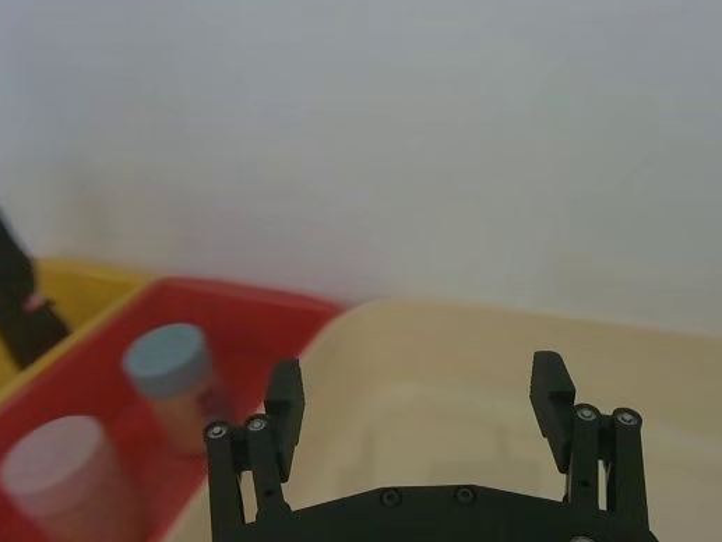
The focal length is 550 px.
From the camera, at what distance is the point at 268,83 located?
29.0 centimetres

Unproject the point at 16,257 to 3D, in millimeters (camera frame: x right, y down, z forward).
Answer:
(-239, -9, 390)

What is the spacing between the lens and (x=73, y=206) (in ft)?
1.514

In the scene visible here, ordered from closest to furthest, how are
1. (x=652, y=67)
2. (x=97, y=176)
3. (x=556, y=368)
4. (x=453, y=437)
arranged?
(x=556, y=368)
(x=652, y=67)
(x=453, y=437)
(x=97, y=176)

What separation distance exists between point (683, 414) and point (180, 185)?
335 mm

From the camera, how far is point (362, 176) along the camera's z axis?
0.300 meters

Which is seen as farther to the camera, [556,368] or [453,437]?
[453,437]

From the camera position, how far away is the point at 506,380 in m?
0.318

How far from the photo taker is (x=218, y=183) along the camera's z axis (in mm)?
362

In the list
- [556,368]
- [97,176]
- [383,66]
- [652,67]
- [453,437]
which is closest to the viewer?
[556,368]

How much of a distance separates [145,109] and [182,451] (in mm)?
215

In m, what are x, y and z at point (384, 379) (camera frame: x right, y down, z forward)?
(0.016, 0.069, 0.357)

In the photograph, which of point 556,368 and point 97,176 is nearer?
point 556,368

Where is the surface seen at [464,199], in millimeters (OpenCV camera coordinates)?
(53, -37, 277)

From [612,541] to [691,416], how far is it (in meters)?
0.202

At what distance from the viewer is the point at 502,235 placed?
280 millimetres

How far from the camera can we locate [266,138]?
12.50 inches

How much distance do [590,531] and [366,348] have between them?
0.238m

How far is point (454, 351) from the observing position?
1.066 ft

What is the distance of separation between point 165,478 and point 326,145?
0.726 ft

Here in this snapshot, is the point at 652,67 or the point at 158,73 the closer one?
the point at 652,67

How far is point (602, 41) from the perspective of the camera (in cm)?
20.2

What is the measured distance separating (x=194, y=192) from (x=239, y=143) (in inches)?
2.72
